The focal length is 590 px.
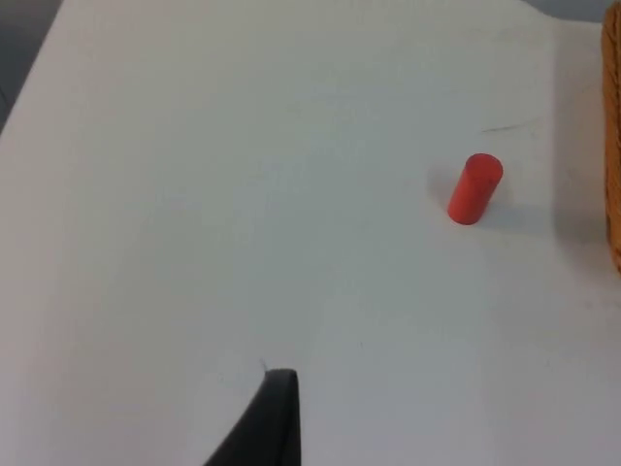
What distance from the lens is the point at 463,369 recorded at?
0.437 meters

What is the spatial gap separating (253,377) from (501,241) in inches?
9.08

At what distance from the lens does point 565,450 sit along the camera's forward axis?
410 mm

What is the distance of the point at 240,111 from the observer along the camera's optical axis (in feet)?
1.832

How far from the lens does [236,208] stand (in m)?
0.502

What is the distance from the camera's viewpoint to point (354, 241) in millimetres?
489

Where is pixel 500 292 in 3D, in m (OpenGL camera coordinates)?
(0.146, -0.038, -0.470)

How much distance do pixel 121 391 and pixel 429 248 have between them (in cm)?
25.9

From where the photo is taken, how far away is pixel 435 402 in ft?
1.389

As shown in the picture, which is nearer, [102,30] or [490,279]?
[490,279]

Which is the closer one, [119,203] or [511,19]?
[119,203]

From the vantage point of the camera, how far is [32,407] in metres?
0.412

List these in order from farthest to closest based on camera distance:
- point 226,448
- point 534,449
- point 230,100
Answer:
point 230,100 > point 534,449 > point 226,448

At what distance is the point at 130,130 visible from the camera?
0.542 m

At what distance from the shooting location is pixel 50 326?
1.451 feet

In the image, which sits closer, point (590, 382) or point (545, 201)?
point (590, 382)

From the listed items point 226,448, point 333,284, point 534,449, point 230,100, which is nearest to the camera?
point 226,448

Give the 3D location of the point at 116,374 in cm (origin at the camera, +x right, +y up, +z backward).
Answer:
(-14.0, -9.3, -42.6)

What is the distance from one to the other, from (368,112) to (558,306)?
24.2 cm

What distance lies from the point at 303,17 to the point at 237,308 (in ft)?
1.108

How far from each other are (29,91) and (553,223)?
487 mm

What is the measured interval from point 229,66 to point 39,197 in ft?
0.714

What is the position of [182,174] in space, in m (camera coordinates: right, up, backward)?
(-0.114, 0.060, -0.519)
